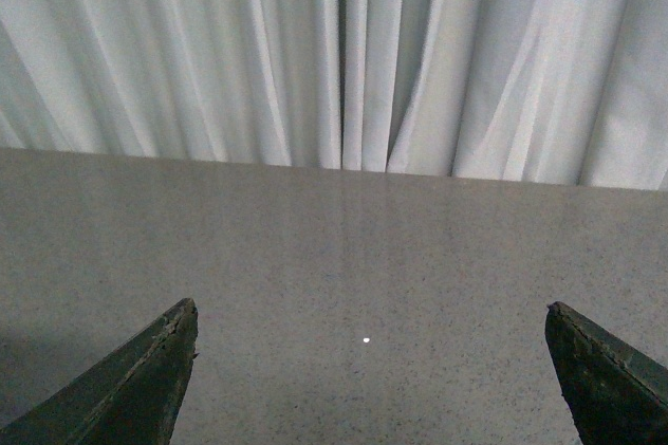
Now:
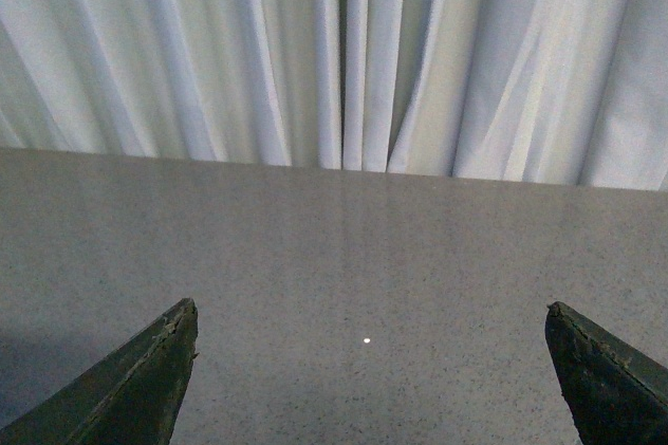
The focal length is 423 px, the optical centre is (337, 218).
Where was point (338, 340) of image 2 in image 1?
[338, 340]
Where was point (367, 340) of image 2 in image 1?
[366, 340]
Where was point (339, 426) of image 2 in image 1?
[338, 425]
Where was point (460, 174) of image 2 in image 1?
[459, 174]
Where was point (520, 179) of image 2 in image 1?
[519, 178]
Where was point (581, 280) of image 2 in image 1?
[581, 279]
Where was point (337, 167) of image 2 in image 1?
[337, 167]
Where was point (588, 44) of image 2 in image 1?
[587, 44]
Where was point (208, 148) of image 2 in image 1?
[208, 148]
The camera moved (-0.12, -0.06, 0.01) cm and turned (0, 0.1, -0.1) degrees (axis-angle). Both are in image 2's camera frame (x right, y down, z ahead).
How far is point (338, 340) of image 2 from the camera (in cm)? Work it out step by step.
Match in image 1: (338, 340)
Lens distortion: small
Corrected for the turn = (338, 340) rotated by (0, -0.1, 0.1) degrees = (337, 340)
Parallax in x = 337 - 338 = -1 px, too small to triangulate
Estimated depth ~ 39.2 cm
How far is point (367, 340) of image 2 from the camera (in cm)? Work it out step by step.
Match in image 1: (366, 340)
Lens distortion: small
Corrected for the turn = (366, 340) rotated by (0, -0.1, 0.1) degrees = (365, 340)
Parallax in x = 365 - 367 = -2 px, too small to triangulate
Estimated depth ~ 39.1 cm
